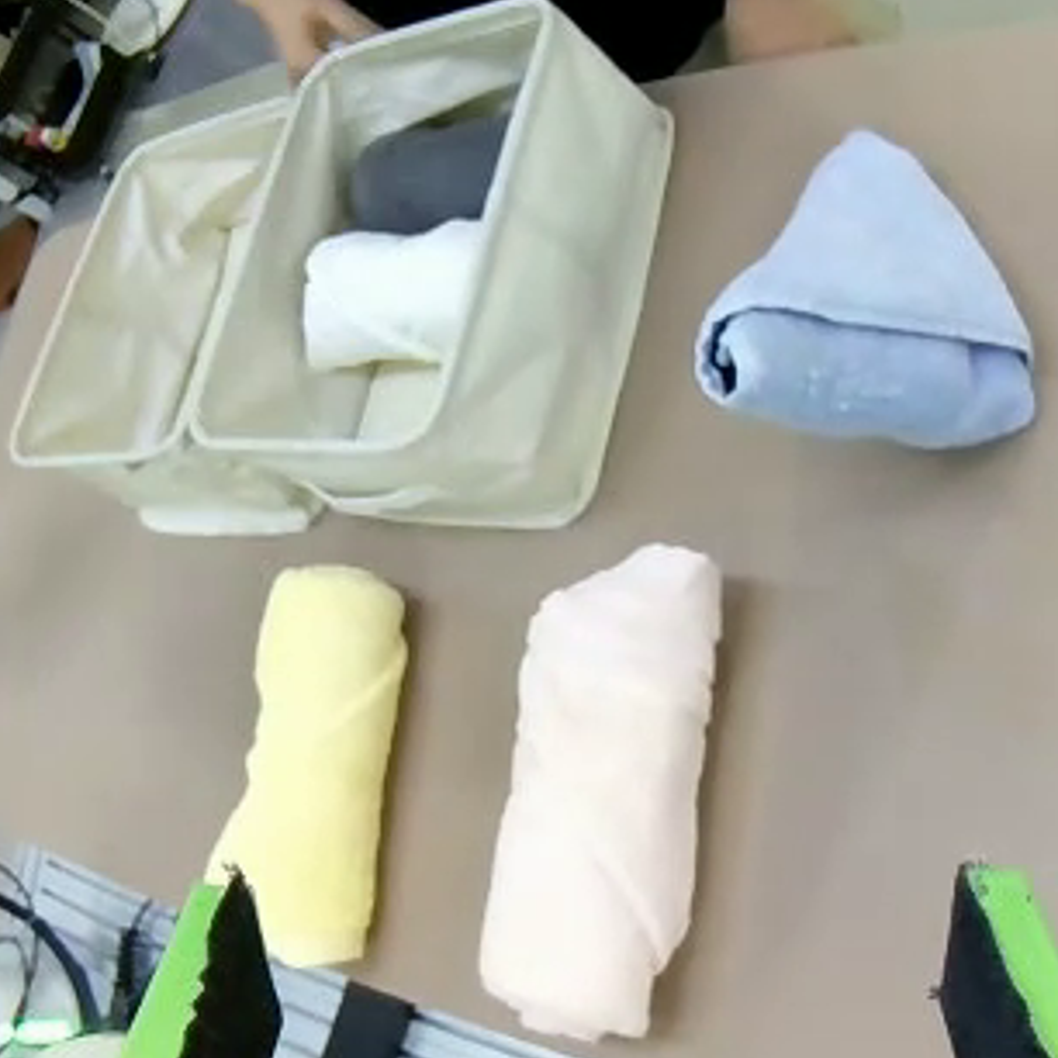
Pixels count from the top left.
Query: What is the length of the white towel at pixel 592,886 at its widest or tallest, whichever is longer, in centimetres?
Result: Roughly 23.6 cm at its longest.
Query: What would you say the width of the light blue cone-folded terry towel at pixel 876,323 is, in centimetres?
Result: It measures about 14.1 cm.
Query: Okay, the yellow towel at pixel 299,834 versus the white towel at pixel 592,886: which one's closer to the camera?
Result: That would be the white towel.
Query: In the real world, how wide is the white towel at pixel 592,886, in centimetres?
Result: 9.0 cm or so.
